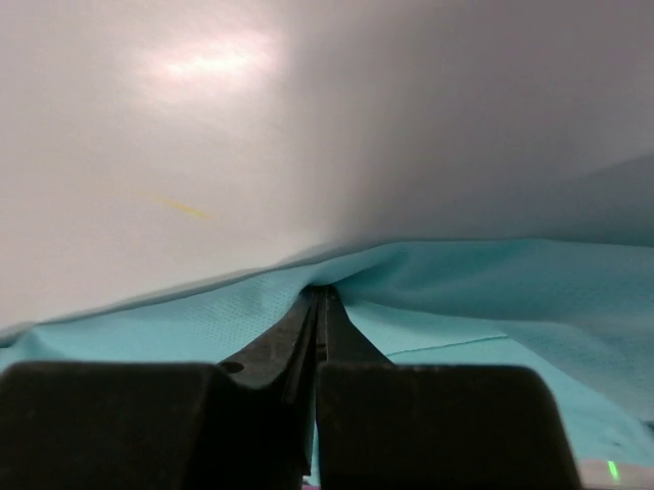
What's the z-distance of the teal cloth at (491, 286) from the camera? 13.2 cm
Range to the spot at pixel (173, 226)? 12.8 cm
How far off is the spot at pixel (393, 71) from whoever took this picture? 8.4 cm
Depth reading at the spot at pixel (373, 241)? 12.6 cm
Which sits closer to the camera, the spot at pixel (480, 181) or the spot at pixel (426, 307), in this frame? the spot at pixel (480, 181)
